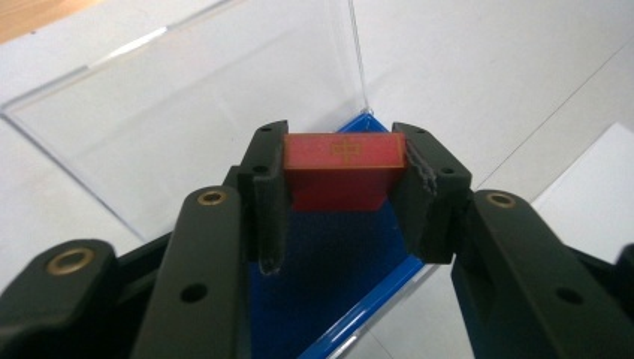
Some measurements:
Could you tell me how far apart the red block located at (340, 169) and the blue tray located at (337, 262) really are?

Approximately 0.068 meters.

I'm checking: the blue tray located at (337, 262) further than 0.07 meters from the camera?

yes

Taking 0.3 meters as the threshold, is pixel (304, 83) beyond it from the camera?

no

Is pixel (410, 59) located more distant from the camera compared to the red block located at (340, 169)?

yes

